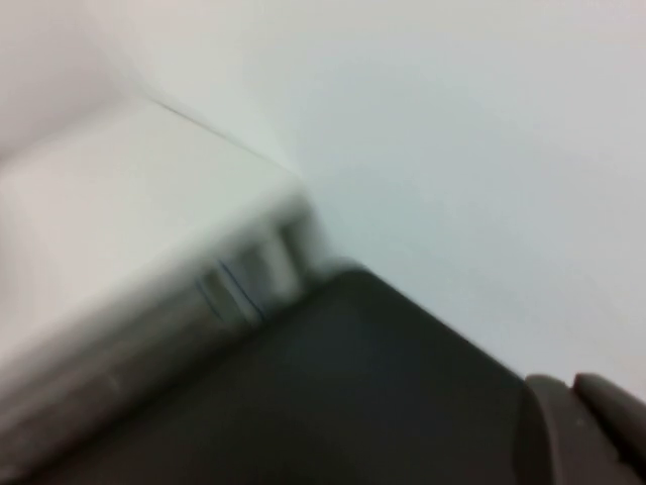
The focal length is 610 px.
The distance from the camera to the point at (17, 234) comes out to 97.7 cm.
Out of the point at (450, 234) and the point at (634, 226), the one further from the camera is the point at (450, 234).
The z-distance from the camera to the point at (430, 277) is 68.2 cm.
